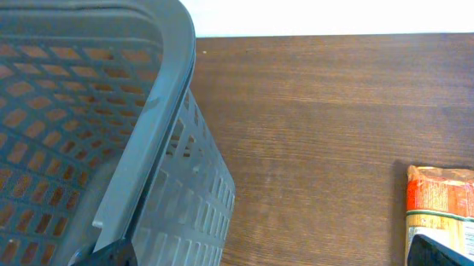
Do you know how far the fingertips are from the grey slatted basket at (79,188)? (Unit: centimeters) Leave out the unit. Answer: 42.5
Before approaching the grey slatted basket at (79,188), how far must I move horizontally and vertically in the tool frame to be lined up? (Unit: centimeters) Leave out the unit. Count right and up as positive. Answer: (-28.9, -15.3)
